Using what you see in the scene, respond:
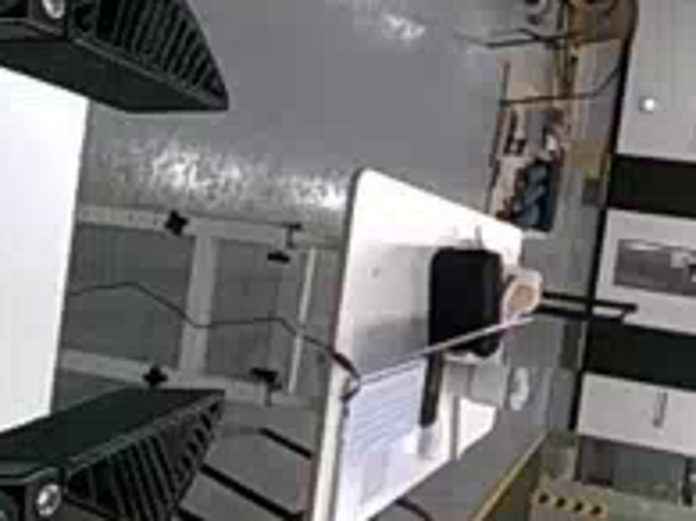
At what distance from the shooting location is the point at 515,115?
4.913 metres

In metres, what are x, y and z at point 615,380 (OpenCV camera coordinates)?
(3.334, 1.497, 9.245)

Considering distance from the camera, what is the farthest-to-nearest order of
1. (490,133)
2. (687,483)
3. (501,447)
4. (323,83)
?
(687,483) → (501,447) → (490,133) → (323,83)

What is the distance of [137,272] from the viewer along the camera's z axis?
186.6cm

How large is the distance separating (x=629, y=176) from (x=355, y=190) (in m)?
8.839

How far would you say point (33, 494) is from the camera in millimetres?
141

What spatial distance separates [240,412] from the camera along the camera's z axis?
234.6cm

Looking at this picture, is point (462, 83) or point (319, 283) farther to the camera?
point (462, 83)

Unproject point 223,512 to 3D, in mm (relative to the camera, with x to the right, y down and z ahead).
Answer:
(-352, 737, 2363)

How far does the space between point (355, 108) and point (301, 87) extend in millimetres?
410

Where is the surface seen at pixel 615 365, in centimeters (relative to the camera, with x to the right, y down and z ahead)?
(334.3, 132.2, 926.9)

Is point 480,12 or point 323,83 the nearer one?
point 323,83

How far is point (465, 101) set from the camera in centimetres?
397.2

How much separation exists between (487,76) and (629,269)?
5852mm

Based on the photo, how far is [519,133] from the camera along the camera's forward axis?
501.4cm

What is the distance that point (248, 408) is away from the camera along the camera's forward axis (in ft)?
7.807

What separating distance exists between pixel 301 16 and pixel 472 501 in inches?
174.04

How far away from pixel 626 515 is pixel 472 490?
259.4 centimetres

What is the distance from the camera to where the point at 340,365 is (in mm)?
1166

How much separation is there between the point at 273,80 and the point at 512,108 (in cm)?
279.3

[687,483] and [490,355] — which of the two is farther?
[687,483]

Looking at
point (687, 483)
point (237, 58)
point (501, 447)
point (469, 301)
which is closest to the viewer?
point (469, 301)

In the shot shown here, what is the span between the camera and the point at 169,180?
1.983 metres
